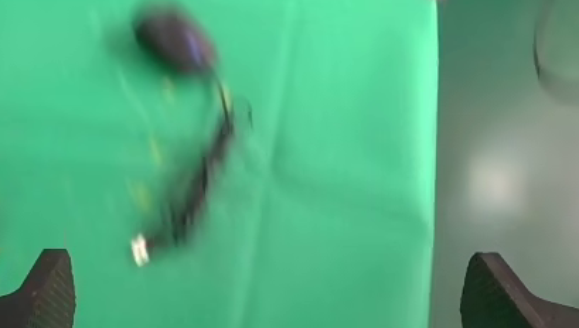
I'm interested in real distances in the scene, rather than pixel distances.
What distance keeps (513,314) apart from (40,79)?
1.787 feet

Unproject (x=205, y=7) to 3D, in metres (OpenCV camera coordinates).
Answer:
(-0.089, -0.163, 0.662)

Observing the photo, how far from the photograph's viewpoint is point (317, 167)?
0.564m

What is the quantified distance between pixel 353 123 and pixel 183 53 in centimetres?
17.6

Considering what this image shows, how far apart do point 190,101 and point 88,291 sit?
0.689ft

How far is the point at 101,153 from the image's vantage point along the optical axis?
544 mm

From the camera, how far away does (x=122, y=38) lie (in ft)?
2.045

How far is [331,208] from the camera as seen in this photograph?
54.1cm

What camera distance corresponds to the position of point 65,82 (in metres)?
0.584

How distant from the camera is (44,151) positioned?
538mm

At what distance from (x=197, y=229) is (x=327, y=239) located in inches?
4.35

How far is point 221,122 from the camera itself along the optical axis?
57.8 cm

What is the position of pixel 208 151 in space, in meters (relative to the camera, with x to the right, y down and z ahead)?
(-0.074, -0.010, 0.559)

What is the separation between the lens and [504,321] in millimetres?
136

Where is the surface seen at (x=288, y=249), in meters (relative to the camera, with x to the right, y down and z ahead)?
(-0.002, 0.072, 0.514)

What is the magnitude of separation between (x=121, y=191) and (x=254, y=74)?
0.182 meters

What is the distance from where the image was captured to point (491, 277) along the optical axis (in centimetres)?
14.3

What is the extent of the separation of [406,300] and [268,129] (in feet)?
0.657
